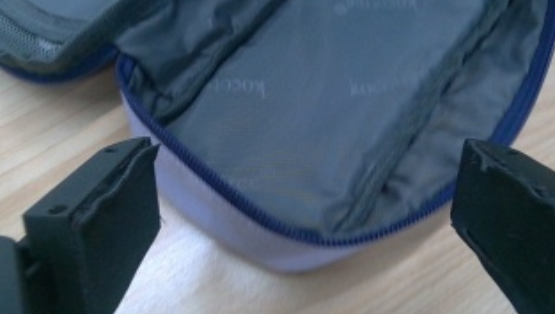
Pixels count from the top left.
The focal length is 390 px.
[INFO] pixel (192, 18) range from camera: 18.0 centimeters
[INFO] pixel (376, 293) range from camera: 15.2 centimeters
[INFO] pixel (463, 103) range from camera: 18.0 centimeters
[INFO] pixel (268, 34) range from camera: 19.4 centimeters
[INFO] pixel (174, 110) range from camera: 17.5 centimeters
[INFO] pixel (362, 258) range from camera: 15.7 centimeters
